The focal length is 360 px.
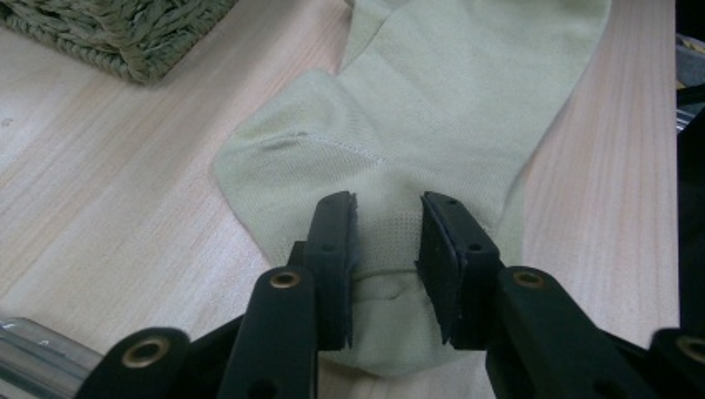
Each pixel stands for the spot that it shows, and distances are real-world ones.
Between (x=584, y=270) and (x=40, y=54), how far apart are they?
213mm

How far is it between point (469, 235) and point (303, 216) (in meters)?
0.04

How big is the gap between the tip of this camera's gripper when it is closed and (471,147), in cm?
4.0

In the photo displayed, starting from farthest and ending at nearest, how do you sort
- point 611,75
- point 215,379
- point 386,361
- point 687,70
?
1. point 687,70
2. point 611,75
3. point 386,361
4. point 215,379

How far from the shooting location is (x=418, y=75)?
14.1 cm

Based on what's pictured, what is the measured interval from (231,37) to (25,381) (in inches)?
5.22

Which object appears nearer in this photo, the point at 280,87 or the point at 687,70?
the point at 280,87

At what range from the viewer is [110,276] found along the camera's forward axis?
0.10m

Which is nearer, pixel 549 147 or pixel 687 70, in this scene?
pixel 549 147

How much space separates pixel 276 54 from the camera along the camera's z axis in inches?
5.90

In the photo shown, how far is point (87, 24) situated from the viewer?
116mm

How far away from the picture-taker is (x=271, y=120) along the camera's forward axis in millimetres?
112

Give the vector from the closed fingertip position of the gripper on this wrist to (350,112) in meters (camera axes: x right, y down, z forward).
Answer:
(-0.011, -0.036, 0.004)

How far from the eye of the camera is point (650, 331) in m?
0.12

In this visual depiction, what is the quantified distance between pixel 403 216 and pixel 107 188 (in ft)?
0.31

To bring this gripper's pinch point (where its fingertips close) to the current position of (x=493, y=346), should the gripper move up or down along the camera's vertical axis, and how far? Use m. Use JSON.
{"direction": "down", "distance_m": 0.022}

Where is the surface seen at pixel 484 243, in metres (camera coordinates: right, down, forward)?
(0.027, 0.009, 0.074)

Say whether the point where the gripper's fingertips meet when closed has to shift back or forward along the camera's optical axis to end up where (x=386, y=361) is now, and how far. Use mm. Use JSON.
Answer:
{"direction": "back", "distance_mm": 28}

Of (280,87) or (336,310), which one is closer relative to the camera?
(336,310)

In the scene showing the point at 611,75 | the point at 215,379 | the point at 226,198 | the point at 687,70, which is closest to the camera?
the point at 215,379

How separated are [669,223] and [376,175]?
0.12 m

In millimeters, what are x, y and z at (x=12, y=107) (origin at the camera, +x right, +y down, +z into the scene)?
(-118, -32, 124)

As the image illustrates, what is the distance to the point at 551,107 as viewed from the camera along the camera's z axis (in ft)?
0.49

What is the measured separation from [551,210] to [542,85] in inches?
2.39

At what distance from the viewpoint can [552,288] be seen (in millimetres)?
65

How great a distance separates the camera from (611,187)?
0.14 m

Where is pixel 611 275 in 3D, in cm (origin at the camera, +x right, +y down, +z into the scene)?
(8.9, 2.6, 12.3)
